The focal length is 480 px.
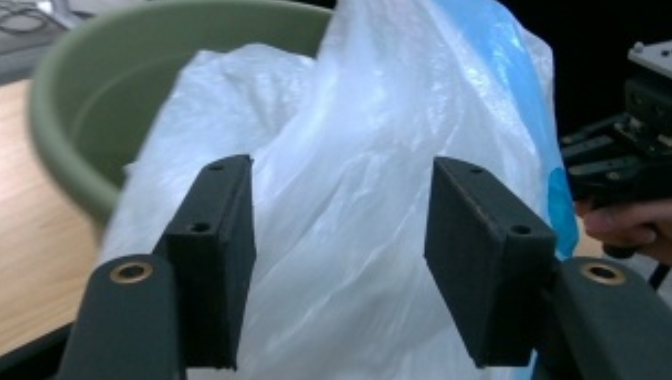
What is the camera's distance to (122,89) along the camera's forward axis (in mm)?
245

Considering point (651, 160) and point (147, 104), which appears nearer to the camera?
point (147, 104)

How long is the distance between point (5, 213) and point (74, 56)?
0.238 m

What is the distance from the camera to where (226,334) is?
0.081m

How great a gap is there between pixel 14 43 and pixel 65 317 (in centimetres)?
185.7

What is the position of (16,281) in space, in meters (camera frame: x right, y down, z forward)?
(-0.227, 0.065, 0.326)

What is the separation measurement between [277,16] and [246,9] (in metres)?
0.019

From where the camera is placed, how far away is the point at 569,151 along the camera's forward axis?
350mm

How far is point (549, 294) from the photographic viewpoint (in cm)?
7.8

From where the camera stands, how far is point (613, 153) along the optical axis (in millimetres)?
340

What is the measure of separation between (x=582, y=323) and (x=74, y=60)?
215mm

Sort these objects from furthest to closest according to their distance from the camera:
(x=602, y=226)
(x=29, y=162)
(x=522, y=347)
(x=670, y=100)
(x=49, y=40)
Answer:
1. (x=49, y=40)
2. (x=29, y=162)
3. (x=602, y=226)
4. (x=670, y=100)
5. (x=522, y=347)

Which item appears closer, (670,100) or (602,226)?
(670,100)

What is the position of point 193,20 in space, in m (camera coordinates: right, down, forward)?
(-0.081, -0.095, 0.271)

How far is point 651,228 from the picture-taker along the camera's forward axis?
355 millimetres

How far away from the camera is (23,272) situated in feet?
1.091

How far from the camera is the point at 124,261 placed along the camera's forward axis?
0.073 meters

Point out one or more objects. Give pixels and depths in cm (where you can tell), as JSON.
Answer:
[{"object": "green bin", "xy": [98, 87], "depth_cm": 22.7}, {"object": "bag", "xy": [343, 219]}]
